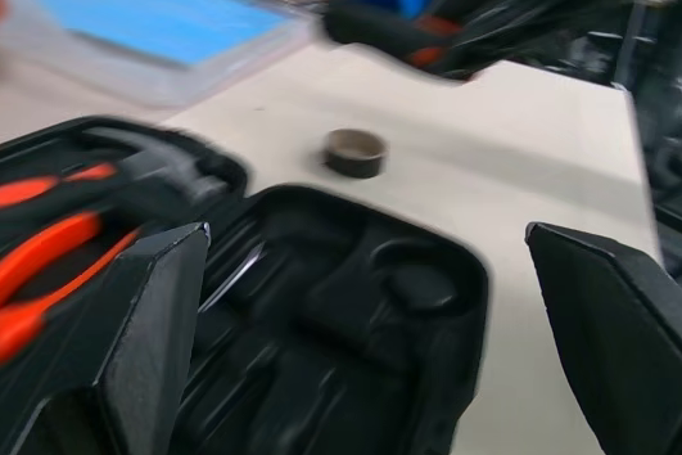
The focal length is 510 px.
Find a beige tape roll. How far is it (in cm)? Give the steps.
Pixel: (356, 152)
Edges: (325, 143), (382, 162)
Span in pixels = √((382 − 325)² + (162 − 143)²) = 60 px
Physical span ≈ 4.6 cm
Depth = focal length × physical span / span in pixels = 510 × 4.6 / 60 = 39.1 cm
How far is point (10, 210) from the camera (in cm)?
23.6
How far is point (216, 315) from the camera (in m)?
0.22
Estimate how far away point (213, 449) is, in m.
0.17
